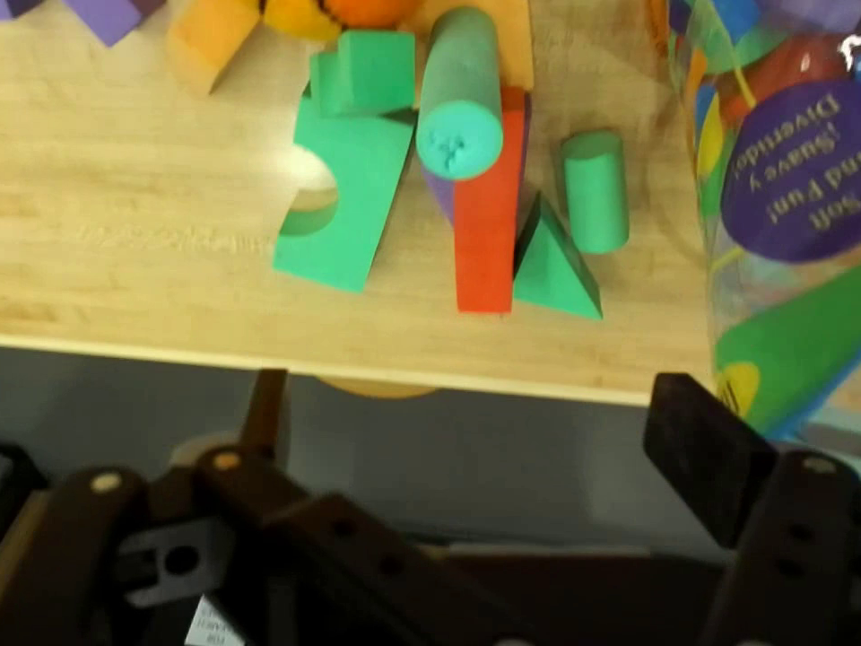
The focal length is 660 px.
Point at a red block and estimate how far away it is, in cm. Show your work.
Pixel: (490, 191)
Edges: (455, 196), (517, 202)
Span in the image = √((517 - 455)² + (202 - 196)²) = 62 px
Actual span ≈ 3.7 cm
Depth = focal length × actual span / span in the image = 660 × 3.7 / 62 = 39.4 cm
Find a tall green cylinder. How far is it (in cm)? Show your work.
Pixel: (594, 180)
Edges: (591, 132), (602, 253)
Span in the image = √((602 - 591)² + (253 - 132)²) = 121 px
Actual span ≈ 7.9 cm
Depth = focal length × actual span / span in the image = 660 × 7.9 / 121 = 43.1 cm
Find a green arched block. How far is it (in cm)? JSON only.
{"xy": [331, 236], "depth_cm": 47.9}
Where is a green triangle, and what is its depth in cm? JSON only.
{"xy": [553, 283], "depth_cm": 46.7}
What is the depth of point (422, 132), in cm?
28.4
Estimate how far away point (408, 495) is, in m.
2.576
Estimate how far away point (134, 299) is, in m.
0.622
